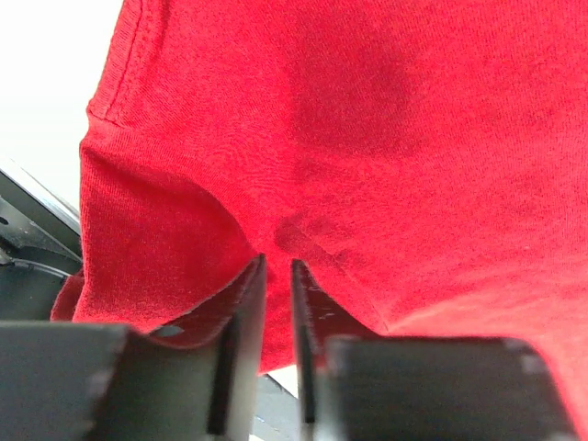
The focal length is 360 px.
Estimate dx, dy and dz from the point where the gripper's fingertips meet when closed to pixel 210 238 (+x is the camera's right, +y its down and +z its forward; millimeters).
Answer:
(-28, -11, 2)

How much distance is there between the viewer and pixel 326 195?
0.14 meters

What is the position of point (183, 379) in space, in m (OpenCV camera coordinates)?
(-0.015, 0.022, 0.049)

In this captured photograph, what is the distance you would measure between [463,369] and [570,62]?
0.10 meters

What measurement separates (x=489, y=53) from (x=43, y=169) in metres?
0.17

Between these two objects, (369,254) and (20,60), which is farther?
(369,254)

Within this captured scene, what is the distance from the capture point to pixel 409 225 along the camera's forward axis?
0.14m

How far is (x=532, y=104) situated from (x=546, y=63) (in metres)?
0.01

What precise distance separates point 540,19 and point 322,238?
0.337 ft

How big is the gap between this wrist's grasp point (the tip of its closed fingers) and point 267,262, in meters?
0.03

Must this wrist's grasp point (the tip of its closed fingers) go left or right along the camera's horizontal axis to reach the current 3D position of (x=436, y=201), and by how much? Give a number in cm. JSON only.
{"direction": "right", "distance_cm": 6.0}

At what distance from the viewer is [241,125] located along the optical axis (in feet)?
0.39

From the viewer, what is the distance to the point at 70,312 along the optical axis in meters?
0.18

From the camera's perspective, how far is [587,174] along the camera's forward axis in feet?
0.38

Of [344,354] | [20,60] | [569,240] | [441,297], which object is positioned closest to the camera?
[344,354]

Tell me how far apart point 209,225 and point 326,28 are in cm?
8.7

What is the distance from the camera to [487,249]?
0.15 m

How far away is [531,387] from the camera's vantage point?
3.0 cm

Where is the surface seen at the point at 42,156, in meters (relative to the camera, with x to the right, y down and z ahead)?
(-0.103, -0.027, 0.147)

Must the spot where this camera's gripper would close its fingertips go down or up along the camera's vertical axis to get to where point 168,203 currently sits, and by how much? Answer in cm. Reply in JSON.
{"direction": "up", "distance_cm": 2.5}

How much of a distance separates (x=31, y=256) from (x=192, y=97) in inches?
5.23

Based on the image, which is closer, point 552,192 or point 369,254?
point 552,192

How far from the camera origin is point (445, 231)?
0.14 m

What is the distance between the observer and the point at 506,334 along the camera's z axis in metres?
0.20

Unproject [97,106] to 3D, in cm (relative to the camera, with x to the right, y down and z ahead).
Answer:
(-6.3, -3.8, 11.5)

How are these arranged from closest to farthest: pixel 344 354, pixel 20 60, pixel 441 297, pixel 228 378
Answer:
1. pixel 344 354
2. pixel 228 378
3. pixel 20 60
4. pixel 441 297

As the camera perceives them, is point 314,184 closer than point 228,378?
No
